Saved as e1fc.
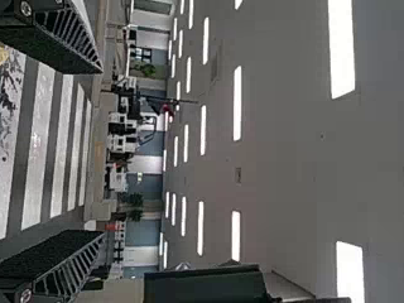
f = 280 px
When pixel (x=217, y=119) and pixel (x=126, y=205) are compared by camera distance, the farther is pixel (x=126, y=205).
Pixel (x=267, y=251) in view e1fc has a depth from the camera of 3.35 meters.
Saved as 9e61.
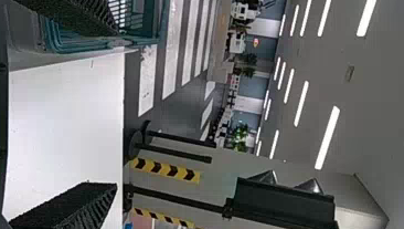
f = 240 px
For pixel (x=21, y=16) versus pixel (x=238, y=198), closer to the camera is pixel (x=21, y=16).
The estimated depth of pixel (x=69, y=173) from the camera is 0.54 meters.
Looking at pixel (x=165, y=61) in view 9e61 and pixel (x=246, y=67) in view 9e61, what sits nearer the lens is pixel (x=165, y=61) in view 9e61.
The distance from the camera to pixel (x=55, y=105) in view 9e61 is 0.46 meters.
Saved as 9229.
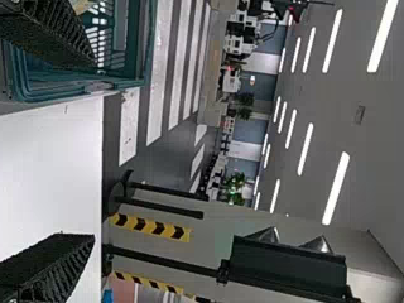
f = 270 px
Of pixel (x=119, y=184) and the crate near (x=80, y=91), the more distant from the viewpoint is pixel (x=119, y=184).
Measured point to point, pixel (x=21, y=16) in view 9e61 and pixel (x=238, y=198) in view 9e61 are 1.78 meters apart.
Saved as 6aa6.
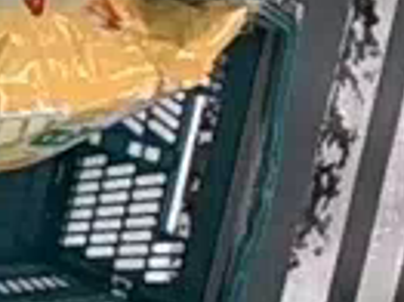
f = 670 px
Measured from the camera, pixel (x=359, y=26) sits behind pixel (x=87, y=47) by 2.22 meters.
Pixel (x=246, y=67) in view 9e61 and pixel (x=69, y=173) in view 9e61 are 14.59 meters apart.
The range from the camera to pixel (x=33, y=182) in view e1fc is 2.99 meters.
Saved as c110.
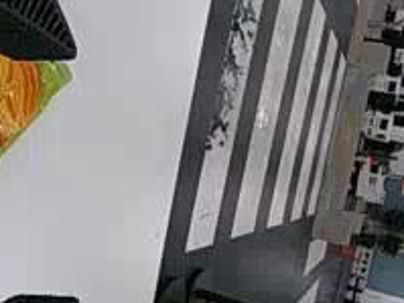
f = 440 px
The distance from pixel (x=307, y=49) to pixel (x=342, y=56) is 1.86 meters.
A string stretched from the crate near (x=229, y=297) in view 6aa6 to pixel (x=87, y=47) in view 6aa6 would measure 0.19 meters.
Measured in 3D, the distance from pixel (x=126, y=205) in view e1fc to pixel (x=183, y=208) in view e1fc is 5.75 meters.
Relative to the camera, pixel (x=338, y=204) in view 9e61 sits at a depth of 2.39 meters.
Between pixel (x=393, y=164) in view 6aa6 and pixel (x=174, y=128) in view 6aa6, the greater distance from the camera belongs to pixel (x=393, y=164) in view 6aa6.
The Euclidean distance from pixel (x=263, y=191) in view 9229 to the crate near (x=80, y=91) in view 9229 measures 11.61 meters.
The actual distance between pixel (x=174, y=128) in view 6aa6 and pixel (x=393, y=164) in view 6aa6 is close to 2.80 meters.
